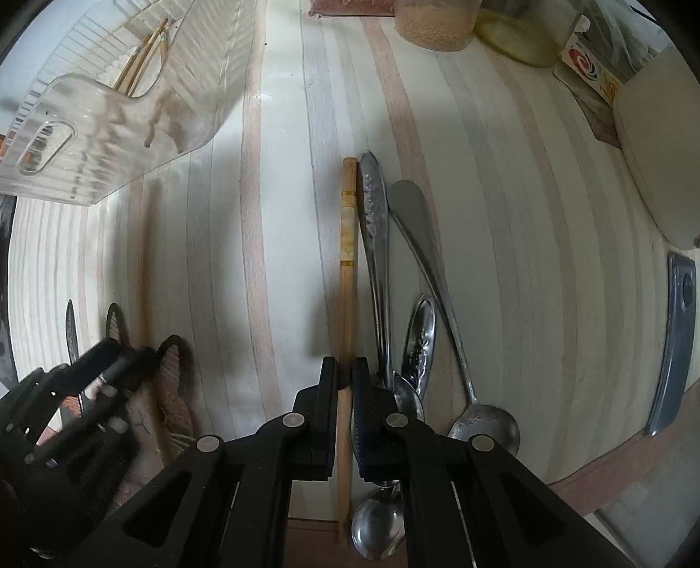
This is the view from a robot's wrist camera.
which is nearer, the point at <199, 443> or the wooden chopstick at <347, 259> the point at <199, 443>
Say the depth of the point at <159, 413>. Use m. about 0.134 m
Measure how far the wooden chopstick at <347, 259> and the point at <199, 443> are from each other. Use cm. about 9.5 cm
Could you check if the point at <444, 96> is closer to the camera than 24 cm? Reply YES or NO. YES
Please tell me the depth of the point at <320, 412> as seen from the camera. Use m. about 0.081 m
